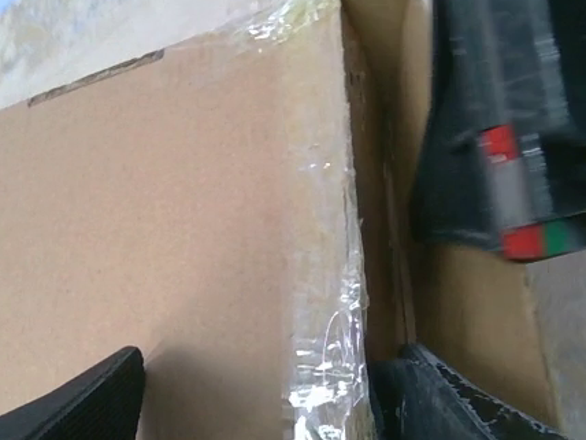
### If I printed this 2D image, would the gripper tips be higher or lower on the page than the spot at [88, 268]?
lower

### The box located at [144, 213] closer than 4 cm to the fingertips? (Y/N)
N

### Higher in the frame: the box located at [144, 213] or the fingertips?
the box located at [144, 213]

